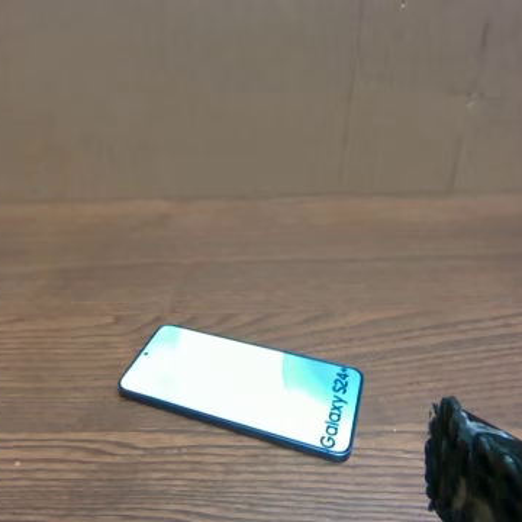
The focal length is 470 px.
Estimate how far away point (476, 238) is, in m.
0.503
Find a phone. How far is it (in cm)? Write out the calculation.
Location: (273, 393)
Opposite edges: (138, 354), (355, 417)
Size in pixels = sqrt((355 - 138)^2 + (417 - 354)^2) = 226 px
Physical size ≈ 15.8 cm
Distance from the camera = focal length * physical size / size in pixels = 470 * 15.8 / 226 = 32.9 cm
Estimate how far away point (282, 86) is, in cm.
55.7
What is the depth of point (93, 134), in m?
0.584
